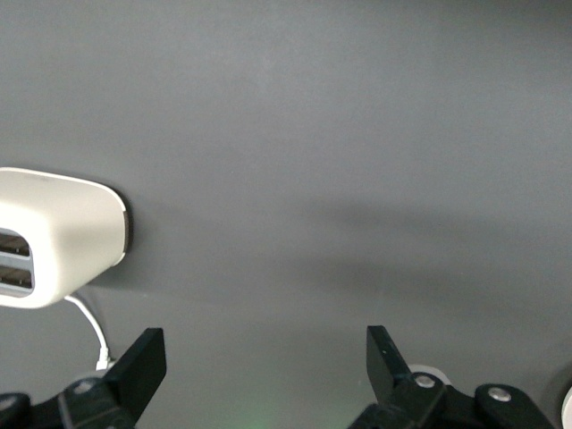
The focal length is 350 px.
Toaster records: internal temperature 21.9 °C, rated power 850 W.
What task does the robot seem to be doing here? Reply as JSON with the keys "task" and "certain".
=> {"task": "unclear, perhaps approaching the toaster", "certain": false}
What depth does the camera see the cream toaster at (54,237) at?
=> roughly 400mm
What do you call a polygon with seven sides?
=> A heptagon
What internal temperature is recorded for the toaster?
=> The toaster's recorded internal temperature is 21.9 °C.
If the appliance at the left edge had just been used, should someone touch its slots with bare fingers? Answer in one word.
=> No
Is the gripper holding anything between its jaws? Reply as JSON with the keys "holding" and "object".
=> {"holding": false, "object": null}
